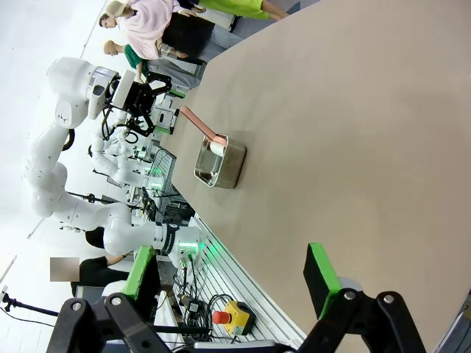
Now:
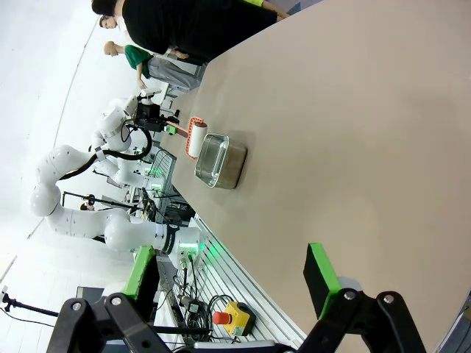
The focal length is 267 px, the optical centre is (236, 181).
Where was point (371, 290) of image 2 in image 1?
[371, 290]
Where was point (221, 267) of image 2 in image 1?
[220, 266]
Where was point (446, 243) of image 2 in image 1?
[446, 244]
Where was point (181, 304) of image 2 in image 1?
[181, 304]
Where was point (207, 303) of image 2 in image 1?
[206, 302]
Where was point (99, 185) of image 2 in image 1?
[99, 185]
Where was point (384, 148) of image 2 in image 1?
[384, 148]
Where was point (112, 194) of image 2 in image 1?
[113, 193]
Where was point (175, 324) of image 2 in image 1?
[175, 323]
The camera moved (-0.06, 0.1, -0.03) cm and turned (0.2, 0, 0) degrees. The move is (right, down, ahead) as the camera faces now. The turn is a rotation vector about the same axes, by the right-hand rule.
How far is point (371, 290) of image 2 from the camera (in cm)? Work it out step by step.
Same point in image 1: (371, 290)
Lens distortion: too large to triangulate
Depth ~ 26.6 cm
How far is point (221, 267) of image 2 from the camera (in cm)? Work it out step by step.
Same point in image 1: (220, 266)
Lens distortion: small
With the camera's turn undone = (220, 266) rotated by (-0.2, 0, 0) degrees = (220, 267)
Disparity in x = 220 - 221 = -1 px, too small to triangulate
Depth ~ 90.0 cm
